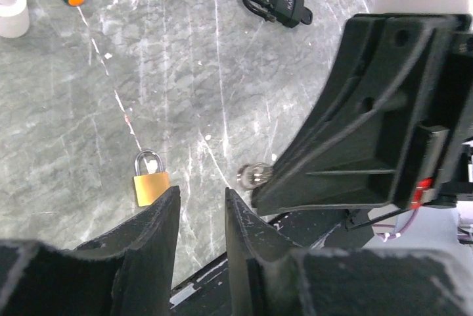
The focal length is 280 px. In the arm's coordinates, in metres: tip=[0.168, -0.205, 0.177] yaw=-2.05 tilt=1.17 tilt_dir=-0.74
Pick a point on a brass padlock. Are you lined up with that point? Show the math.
Brass padlock: pixel (152, 184)
Where the gripper would land if lowered vertically: (123, 205)
Gap right in the image: about 0.024 m
Gap up in the image: about 0.021 m
Image right, in the arm's axes = (cos(yaw), sin(yaw)) = (cos(-2.05), sin(-2.05)) = (-0.461, -0.887)
Image up, in the arm's axes = (-sin(yaw), cos(yaw)) = (0.887, -0.461)
Move = gap right * image right + gap up * image up = 0.024 * (-0.461, -0.887) + 0.021 * (0.887, -0.461) = (0.008, -0.031) m
Goal = tip + move = (0.168, -0.205) + (0.008, -0.031) = (0.176, -0.236) m
Distance to move = sqrt(0.008^2 + (-0.031)^2) = 0.032 m
Lined up (within 0.02 m)? 0.032 >= 0.02, so no
